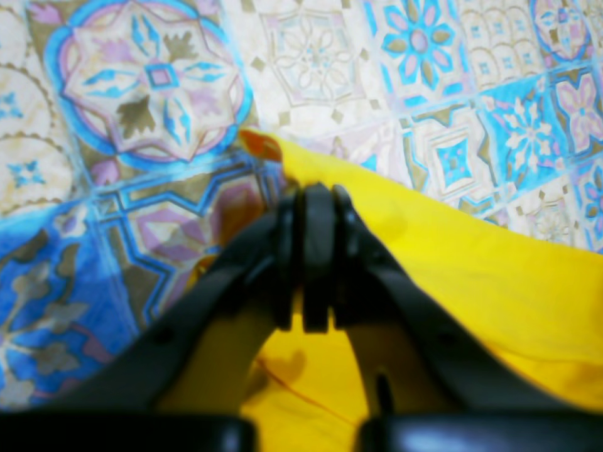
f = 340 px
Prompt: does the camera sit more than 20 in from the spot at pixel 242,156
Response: no

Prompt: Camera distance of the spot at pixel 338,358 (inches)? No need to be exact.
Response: 7

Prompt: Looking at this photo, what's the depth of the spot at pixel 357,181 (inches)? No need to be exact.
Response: 8

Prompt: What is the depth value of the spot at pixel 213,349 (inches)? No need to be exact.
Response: 3

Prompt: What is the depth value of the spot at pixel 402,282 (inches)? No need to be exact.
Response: 3

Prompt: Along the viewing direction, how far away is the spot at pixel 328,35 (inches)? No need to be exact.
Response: 8

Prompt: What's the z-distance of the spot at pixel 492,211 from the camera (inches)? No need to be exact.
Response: 10

